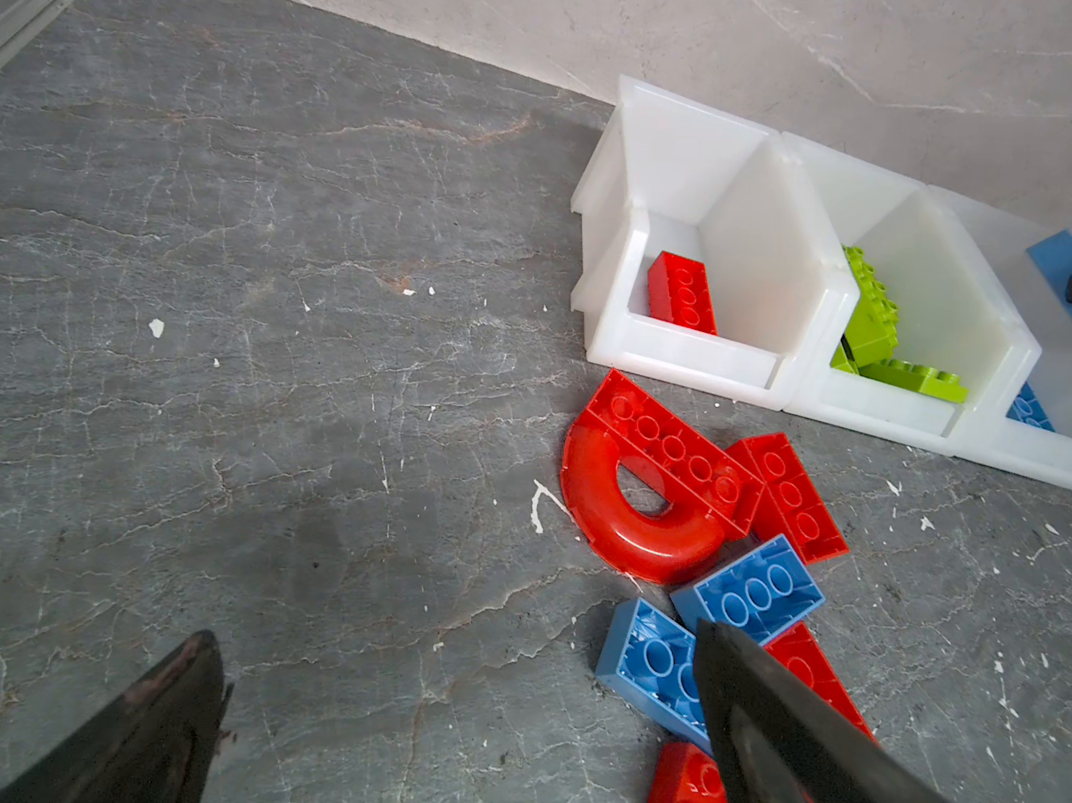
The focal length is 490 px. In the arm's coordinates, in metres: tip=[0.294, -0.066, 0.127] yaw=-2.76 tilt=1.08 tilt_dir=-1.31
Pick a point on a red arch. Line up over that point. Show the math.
Red arch: pixel (636, 519)
Where the gripper would land: (393, 708)
Offset right in the image ≈ 0.110 m
Offset up in the image ≈ 0.073 m
Image right, in the arm's axes = (cos(yaw), sin(yaw)) = (cos(-2.76), sin(-2.76)) = (-0.928, -0.372)
Image up, in the arm's axes = (-sin(yaw), cos(yaw)) = (0.372, -0.928)
Move = offset right × image right + offset up × image up = 0.110 × (-0.928, -0.372) + 0.073 × (0.372, -0.928) = (-0.075, -0.109) m
Target = tip + move = (0.294, -0.066) + (-0.075, -0.109) = (0.219, -0.175) m
Distance to move = √((-0.075)² + (-0.109)²) = 0.132 m
Lined up before the move (within 0.02 m)? 0.132 ≥ 0.02, so no
